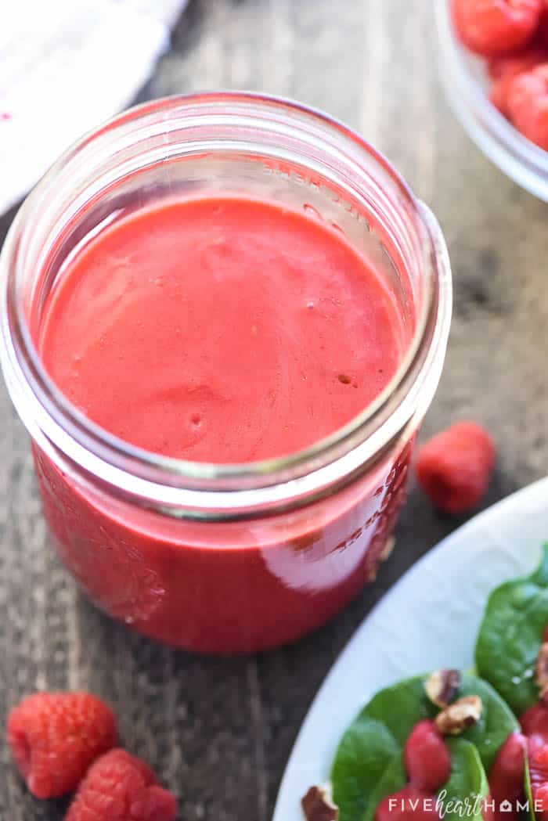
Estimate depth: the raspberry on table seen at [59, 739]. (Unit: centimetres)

Around 31.7 centimetres

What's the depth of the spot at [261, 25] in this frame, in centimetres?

Around 39.8 centimetres

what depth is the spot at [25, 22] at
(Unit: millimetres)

Around 374 millimetres

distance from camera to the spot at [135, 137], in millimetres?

Around 297 millimetres

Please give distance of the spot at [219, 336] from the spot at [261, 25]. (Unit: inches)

Around 5.3 inches

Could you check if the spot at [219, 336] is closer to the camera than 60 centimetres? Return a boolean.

True

